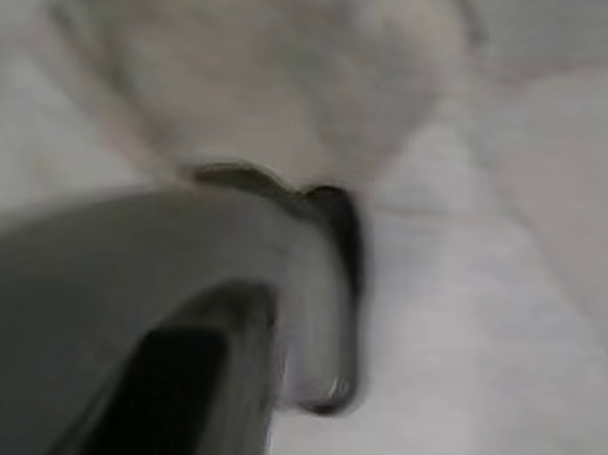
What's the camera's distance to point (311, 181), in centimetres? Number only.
61.2

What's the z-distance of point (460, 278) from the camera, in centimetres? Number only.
60.2

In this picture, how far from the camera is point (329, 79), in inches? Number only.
23.7

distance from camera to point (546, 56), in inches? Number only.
22.6

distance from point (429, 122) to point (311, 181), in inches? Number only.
4.3

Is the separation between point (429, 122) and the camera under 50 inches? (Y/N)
Y.

